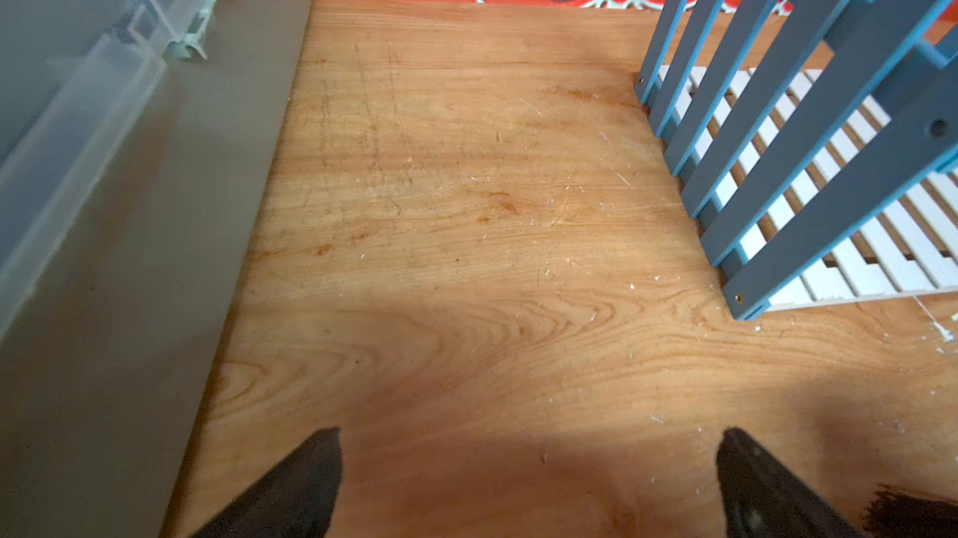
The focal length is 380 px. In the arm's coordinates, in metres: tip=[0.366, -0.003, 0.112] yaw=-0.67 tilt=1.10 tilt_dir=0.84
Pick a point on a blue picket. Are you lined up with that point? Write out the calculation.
Blue picket: at (943, 113)
Spot straight below the gripper: (501, 481)
Offset right in the image ≈ 0.127 m
Offset up in the image ≈ 0.081 m
Image right, in the arm's axes = (cos(yaw), sin(yaw)) = (cos(-0.67), sin(-0.67)) = (0.784, -0.621)
Image up, in the arm's axes = (-sin(yaw), cos(yaw)) = (0.621, 0.784)
Move = offset right × image right + offset up × image up = 0.127 × (0.784, -0.621) + 0.081 × (0.621, 0.784) = (0.150, -0.015) m
Target = tip + move = (0.366, -0.003) + (0.150, -0.015) = (0.516, -0.018) m
Distance to move = √(0.150² + (-0.015)²) = 0.151 m
Lined up (within 0.02 m)? 0.151 ≥ 0.02, so no
